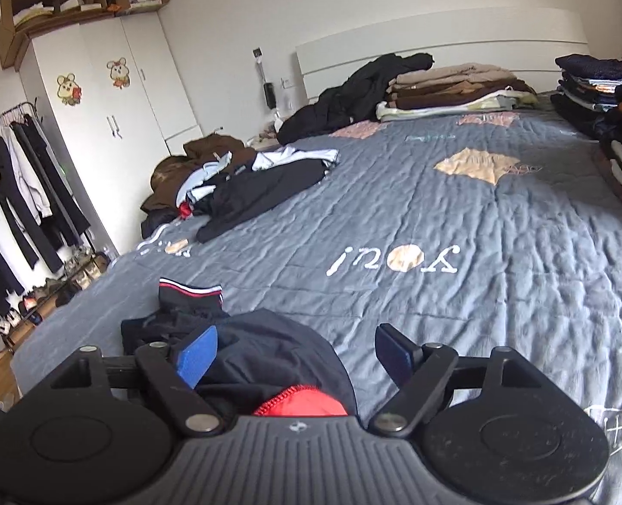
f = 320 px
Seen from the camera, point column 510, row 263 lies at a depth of 15.1 inches.
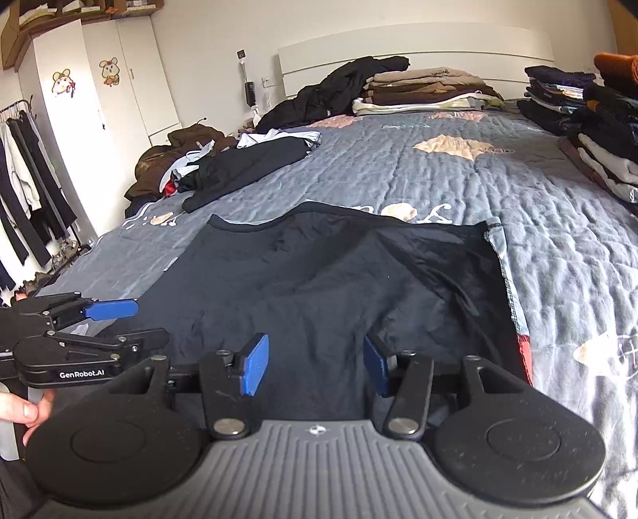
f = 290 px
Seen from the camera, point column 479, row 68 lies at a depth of 46.8 inches.
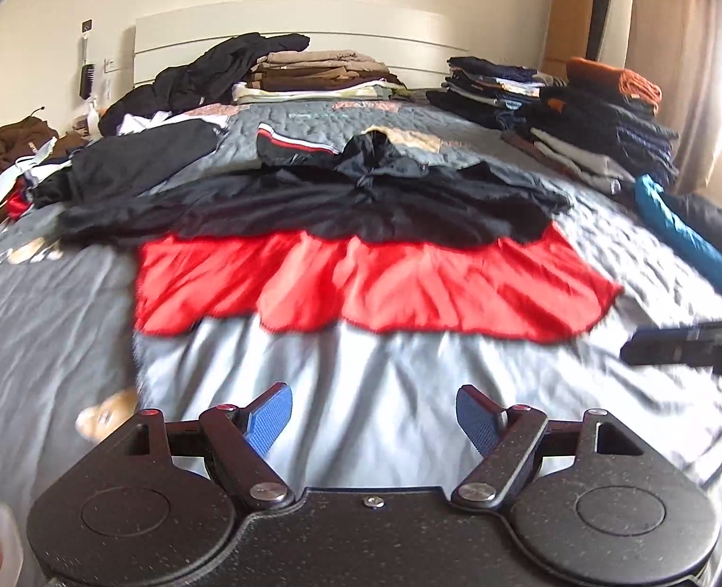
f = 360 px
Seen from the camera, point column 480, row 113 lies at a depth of 42.7 inches.
